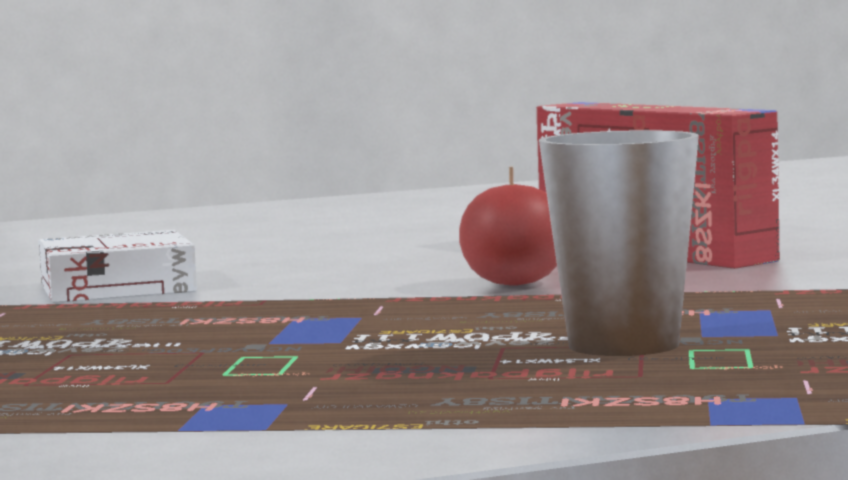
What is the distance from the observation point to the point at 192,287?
1146 millimetres

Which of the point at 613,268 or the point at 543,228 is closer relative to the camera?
the point at 613,268

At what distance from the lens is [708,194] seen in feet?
3.820

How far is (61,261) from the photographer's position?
1125mm

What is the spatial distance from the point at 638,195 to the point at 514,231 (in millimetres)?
211

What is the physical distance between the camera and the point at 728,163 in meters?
1.149

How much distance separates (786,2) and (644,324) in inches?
112.26

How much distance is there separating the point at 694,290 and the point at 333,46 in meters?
2.378

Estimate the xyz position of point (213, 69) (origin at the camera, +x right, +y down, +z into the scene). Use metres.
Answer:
(-0.351, -0.284, 3.360)

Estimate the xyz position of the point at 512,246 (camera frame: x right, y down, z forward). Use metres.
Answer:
(0.048, 0.004, 1.096)

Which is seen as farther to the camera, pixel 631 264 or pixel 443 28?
pixel 443 28

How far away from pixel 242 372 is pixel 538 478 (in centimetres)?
22.5

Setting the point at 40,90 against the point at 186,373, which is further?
the point at 40,90

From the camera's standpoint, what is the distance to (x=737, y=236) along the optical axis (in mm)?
1153

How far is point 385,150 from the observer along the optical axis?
346.6 cm

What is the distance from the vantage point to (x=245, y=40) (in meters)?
3.370

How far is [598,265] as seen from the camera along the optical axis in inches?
35.47

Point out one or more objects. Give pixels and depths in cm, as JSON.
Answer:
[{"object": "box", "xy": [117, 265], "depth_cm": 113.3}]
